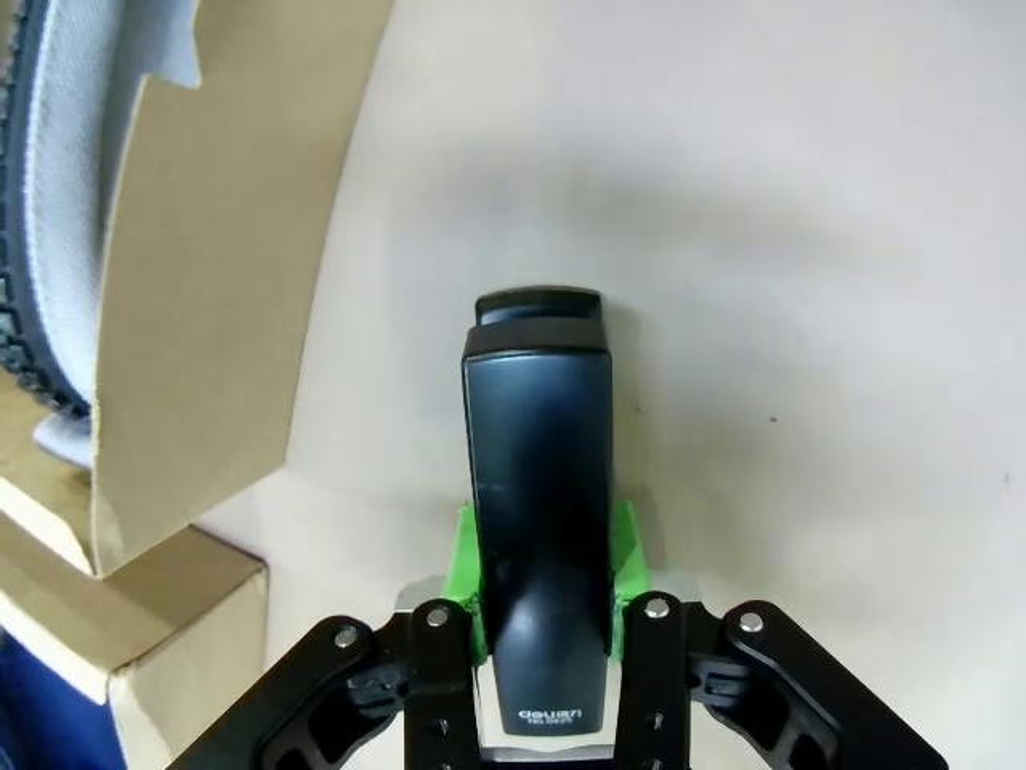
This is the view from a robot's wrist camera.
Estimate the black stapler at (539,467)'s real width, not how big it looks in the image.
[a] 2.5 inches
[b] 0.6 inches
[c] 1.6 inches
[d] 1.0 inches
[d]

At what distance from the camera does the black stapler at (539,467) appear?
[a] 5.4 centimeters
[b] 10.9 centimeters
[b]

